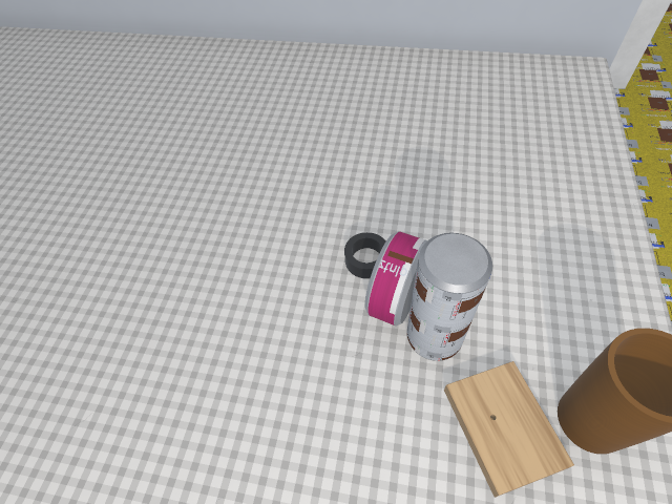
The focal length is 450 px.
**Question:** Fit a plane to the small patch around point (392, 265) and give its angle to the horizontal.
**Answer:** 19°

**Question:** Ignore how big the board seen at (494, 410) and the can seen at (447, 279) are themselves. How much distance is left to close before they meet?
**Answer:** 24mm

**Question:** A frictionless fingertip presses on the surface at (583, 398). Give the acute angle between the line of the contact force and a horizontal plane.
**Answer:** 2°

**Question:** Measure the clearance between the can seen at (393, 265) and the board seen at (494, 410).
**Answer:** 65mm

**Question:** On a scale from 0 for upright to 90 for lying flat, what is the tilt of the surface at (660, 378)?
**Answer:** 2°

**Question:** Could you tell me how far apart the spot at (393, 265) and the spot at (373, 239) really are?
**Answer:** 101mm

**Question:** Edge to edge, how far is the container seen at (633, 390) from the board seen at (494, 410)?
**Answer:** 12mm

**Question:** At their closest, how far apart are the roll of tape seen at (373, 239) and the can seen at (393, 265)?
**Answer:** 6mm

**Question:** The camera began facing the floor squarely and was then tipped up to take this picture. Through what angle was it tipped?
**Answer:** 35°

